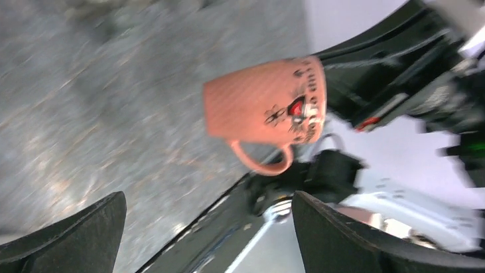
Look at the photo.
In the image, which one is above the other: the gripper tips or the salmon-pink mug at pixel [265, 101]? the salmon-pink mug at pixel [265, 101]
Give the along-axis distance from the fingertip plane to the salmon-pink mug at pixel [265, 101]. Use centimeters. 8.3 centimeters
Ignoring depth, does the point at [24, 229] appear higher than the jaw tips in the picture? no
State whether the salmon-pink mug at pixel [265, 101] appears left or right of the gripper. right
